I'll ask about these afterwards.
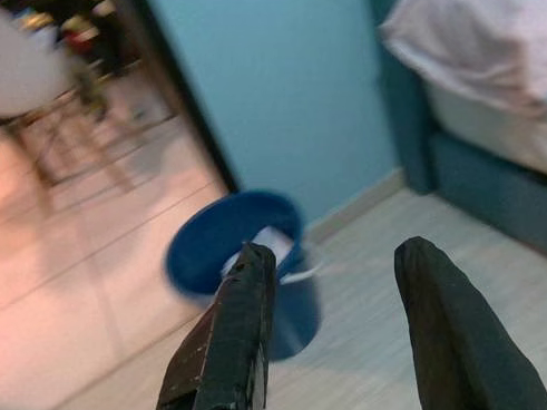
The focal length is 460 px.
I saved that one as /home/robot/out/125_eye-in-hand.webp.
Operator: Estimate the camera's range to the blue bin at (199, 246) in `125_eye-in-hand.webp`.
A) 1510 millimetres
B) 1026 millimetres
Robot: B
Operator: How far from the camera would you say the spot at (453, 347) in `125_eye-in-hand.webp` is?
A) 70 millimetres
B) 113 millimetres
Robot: A
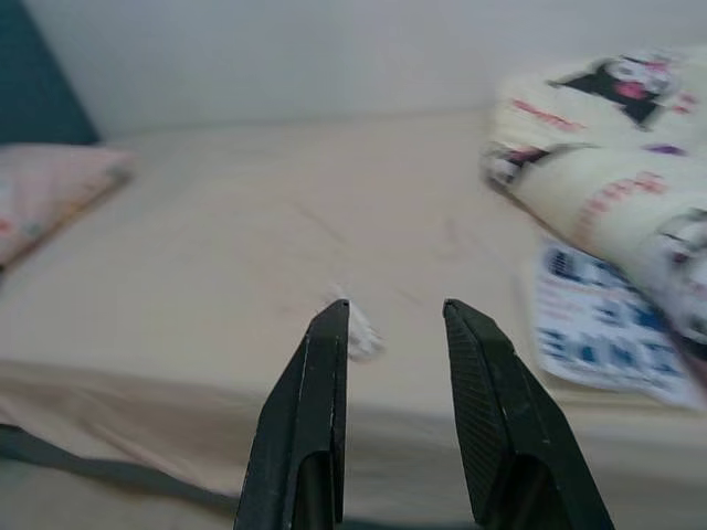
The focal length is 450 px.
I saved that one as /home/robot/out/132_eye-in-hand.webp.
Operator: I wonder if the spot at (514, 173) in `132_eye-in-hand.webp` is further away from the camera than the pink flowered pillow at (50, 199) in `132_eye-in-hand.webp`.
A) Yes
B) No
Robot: B
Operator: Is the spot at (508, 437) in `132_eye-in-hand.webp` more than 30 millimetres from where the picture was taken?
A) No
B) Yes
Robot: B
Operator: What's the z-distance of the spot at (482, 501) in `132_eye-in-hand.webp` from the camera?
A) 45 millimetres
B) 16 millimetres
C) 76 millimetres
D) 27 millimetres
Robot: C
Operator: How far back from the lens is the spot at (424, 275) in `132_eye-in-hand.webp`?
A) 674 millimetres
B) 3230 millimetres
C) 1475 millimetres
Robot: A
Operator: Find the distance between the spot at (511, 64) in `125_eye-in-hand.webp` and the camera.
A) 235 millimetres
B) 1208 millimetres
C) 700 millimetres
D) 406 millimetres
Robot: C
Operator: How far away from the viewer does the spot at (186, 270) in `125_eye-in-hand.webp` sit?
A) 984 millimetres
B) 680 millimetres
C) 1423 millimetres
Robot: A
